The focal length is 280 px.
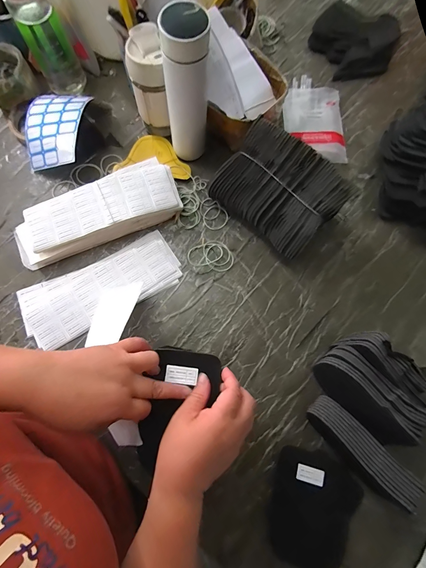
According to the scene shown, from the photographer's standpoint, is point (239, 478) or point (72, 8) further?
point (72, 8)

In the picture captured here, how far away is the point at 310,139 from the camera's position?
544 millimetres

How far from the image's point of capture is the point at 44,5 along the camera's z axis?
0.422 m

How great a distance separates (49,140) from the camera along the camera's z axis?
48.2cm

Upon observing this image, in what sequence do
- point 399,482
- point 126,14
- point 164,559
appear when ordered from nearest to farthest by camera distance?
point 164,559
point 399,482
point 126,14

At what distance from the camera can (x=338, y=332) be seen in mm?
488

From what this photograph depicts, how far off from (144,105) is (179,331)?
0.400m

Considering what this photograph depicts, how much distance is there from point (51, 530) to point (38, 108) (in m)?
0.618

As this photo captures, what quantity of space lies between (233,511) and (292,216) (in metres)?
0.456

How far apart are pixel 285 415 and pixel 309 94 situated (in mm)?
627

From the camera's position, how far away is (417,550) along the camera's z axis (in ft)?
1.368

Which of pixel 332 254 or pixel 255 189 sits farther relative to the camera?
pixel 332 254

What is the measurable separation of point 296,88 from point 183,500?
2.377 feet

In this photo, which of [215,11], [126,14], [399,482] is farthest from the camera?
[215,11]

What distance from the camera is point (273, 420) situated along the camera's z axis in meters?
0.450

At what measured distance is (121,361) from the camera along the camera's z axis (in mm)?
300

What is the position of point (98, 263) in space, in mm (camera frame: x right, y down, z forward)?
(-206, -37, 489)

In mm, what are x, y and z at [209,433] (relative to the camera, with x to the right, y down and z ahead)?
(-4, 150, 279)

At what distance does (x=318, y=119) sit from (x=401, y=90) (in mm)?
200

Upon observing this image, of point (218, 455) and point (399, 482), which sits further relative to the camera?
point (399, 482)

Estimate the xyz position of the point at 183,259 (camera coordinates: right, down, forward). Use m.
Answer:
(-0.055, -0.045, 0.504)

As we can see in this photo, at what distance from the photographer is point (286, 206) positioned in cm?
44.4

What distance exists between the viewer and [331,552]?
406 mm
